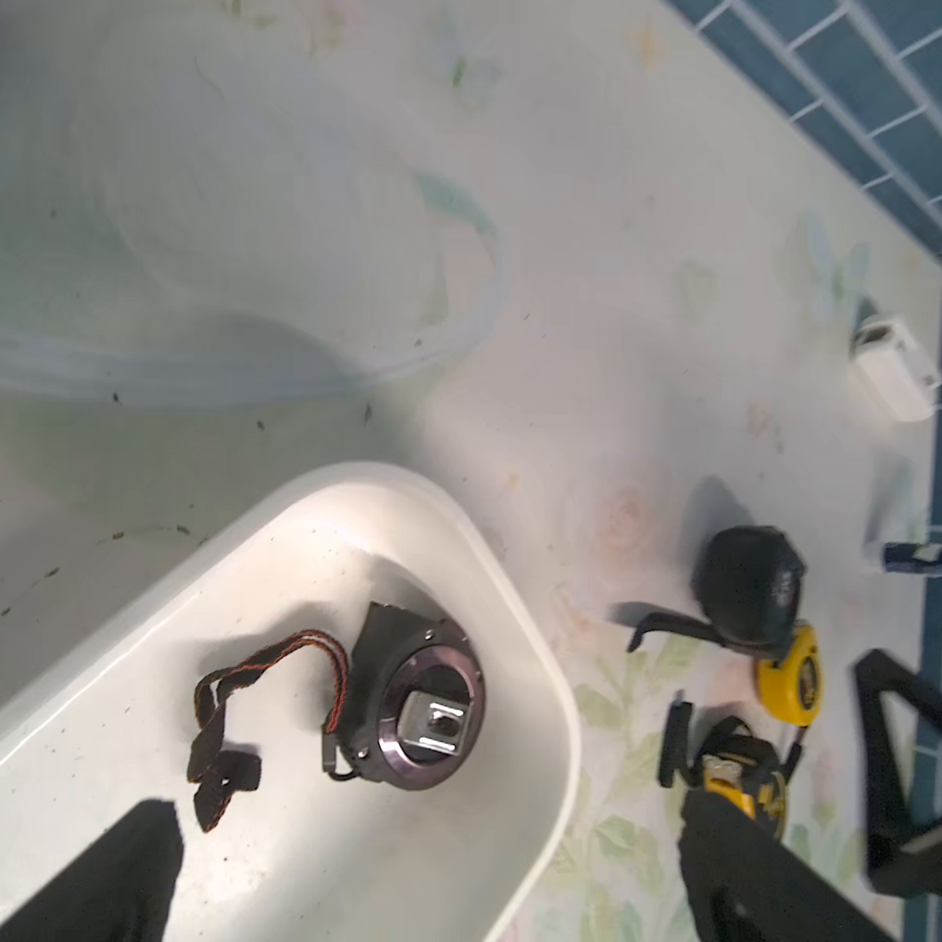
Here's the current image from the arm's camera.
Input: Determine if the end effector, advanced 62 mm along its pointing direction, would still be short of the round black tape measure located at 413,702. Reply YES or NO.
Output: YES
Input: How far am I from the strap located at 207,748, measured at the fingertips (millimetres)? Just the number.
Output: 119
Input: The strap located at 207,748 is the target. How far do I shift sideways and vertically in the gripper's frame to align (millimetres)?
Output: 76 to the left, then 65 down
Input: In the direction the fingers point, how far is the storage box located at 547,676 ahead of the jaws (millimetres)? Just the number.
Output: 90
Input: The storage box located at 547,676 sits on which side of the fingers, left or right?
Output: right
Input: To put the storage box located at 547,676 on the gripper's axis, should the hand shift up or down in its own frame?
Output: down
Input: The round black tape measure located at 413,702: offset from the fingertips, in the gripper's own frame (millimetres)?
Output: 6 to the left, then 70 down, then 89 forward
